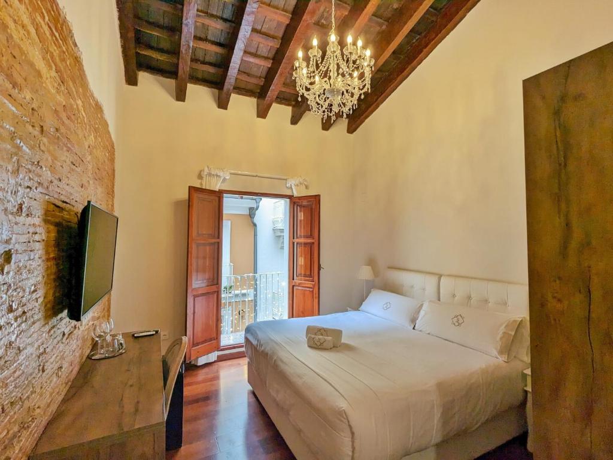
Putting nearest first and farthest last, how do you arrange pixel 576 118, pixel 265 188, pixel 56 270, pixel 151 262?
pixel 576 118 → pixel 56 270 → pixel 151 262 → pixel 265 188

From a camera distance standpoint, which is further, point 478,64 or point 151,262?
point 151,262

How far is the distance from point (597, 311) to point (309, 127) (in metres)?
4.26

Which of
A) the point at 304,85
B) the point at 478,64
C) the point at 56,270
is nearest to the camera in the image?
the point at 56,270

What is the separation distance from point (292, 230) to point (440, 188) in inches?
86.7

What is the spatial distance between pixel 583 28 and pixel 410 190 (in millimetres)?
1991

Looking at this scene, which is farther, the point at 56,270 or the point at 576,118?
the point at 56,270

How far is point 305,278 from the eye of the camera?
4246 millimetres

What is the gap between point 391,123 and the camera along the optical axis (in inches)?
159

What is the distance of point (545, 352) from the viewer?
0.89m

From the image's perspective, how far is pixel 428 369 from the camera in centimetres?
193

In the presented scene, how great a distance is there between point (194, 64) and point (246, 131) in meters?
1.00

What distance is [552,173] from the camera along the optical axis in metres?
0.87

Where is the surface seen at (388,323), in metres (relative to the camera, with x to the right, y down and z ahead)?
(0.90, 1.03, 3.09)

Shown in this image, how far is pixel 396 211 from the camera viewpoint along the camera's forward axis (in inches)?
153

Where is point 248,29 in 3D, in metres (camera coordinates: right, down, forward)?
(-0.57, -1.96, 2.73)

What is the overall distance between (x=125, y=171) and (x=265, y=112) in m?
1.98

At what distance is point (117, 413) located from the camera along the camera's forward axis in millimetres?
1171

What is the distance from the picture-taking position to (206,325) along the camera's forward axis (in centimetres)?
354

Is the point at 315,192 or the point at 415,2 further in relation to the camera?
the point at 315,192

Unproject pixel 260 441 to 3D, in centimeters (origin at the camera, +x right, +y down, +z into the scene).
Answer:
(-36, 164, 217)

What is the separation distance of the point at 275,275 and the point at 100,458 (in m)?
4.75

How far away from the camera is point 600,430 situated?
0.77 metres
